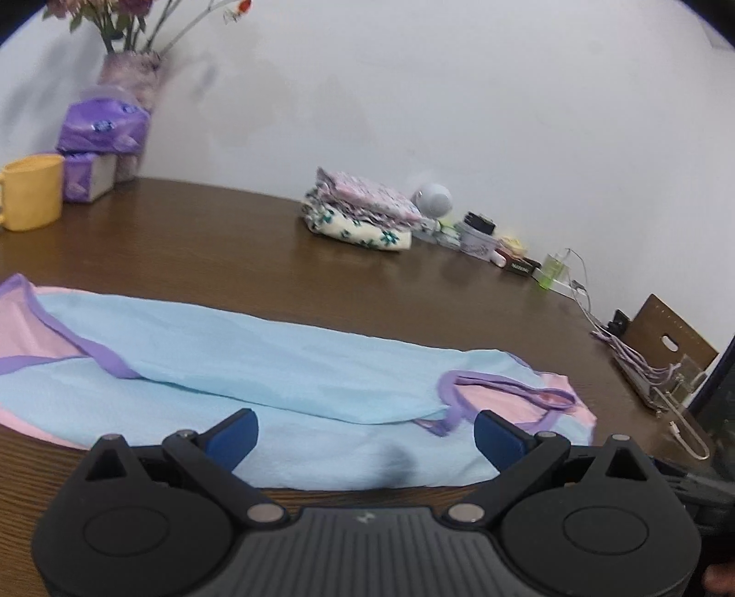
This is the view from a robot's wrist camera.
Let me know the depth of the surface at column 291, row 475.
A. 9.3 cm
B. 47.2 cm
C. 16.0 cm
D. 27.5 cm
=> C
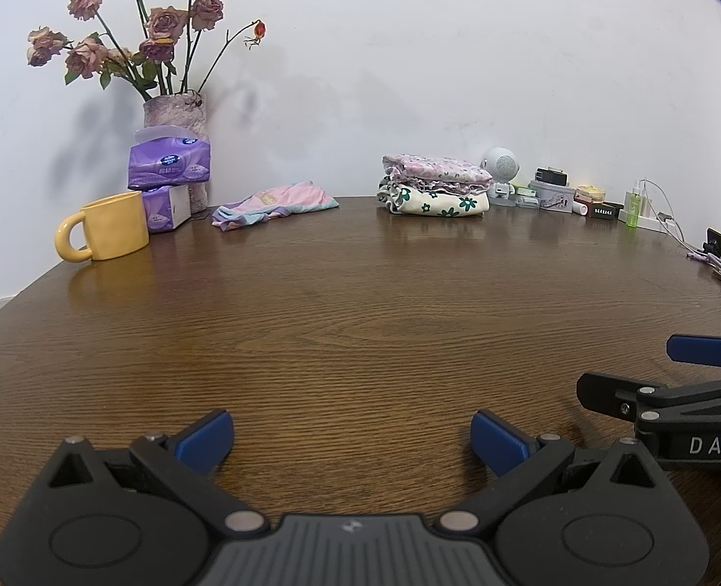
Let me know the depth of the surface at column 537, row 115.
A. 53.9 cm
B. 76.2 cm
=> B
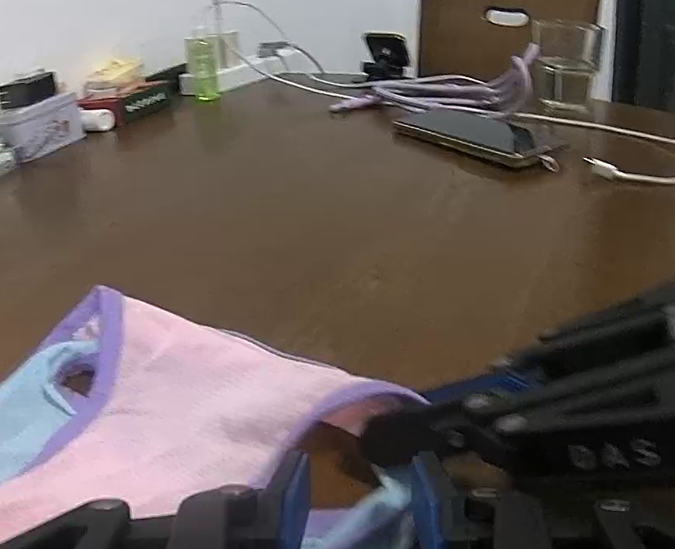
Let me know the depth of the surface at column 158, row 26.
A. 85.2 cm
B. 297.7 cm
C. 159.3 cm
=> A
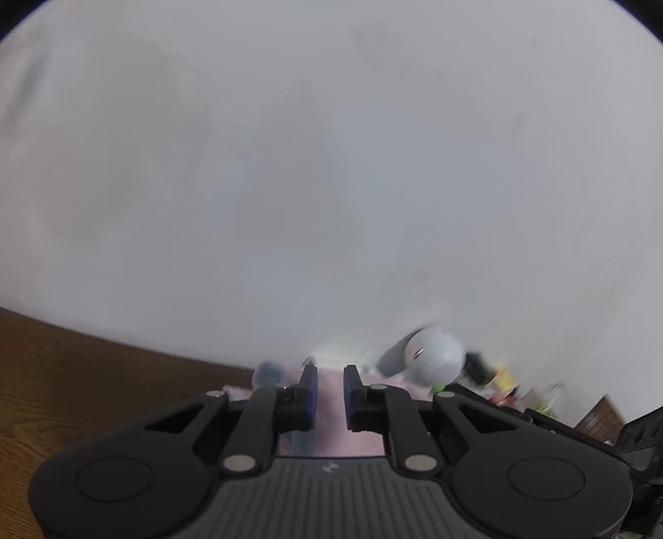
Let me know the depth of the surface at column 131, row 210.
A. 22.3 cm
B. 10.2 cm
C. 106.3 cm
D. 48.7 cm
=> A
